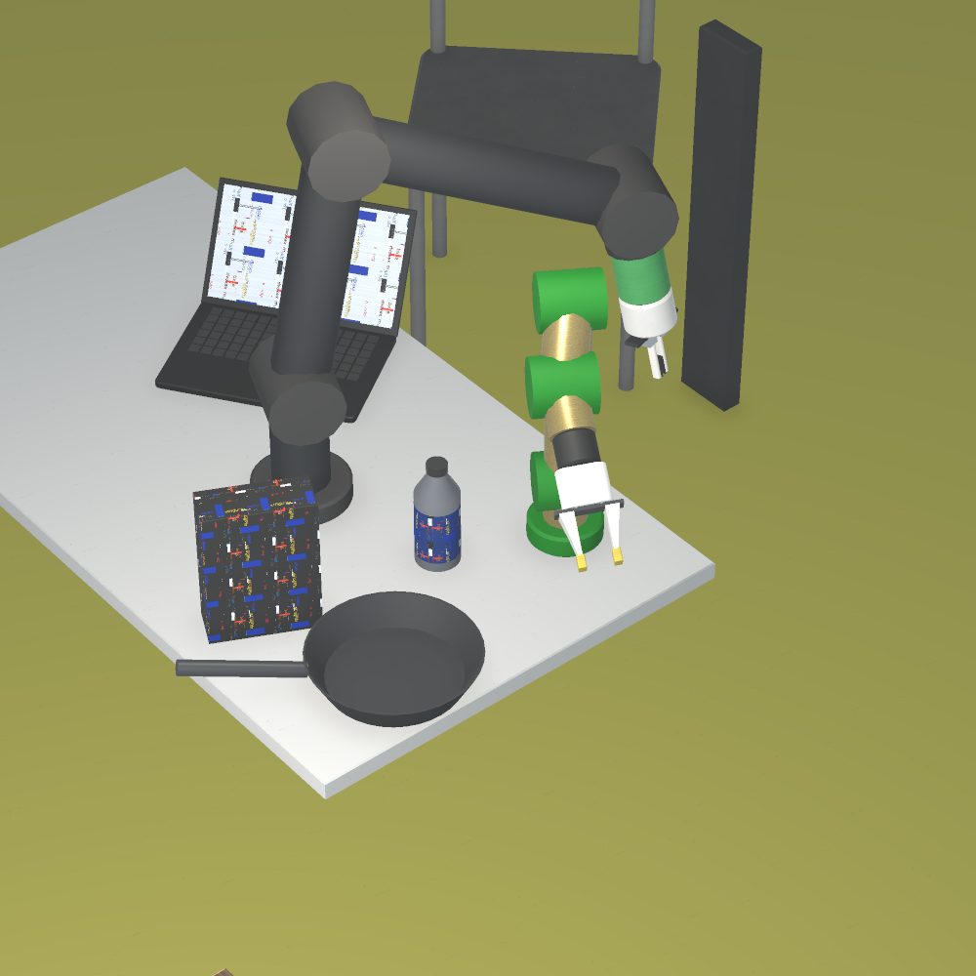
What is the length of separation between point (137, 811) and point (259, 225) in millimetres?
955

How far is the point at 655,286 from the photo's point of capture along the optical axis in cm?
456.4

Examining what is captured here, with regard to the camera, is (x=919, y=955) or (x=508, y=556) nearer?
(x=508, y=556)

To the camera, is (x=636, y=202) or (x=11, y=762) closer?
(x=636, y=202)

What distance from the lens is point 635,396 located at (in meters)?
5.992

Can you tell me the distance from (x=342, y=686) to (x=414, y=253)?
1659mm

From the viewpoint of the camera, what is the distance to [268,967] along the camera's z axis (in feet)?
16.174

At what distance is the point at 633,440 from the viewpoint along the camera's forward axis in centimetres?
589.4

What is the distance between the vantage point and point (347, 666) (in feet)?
14.325

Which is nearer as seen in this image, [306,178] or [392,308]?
[306,178]

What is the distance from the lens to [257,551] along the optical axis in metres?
4.321

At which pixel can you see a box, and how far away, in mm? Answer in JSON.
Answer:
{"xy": [259, 558], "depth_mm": 4329}

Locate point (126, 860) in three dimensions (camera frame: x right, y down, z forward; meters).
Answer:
(-0.559, 0.576, 5.099)

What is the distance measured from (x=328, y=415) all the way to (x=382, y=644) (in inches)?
12.95

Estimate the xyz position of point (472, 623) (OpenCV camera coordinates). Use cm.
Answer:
(-2.0, 17.9, 437.1)

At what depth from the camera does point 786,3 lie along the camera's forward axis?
7035 mm

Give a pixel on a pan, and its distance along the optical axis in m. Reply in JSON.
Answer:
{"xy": [378, 658], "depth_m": 4.378}

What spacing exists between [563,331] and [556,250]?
2.069m

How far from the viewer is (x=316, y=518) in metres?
4.309
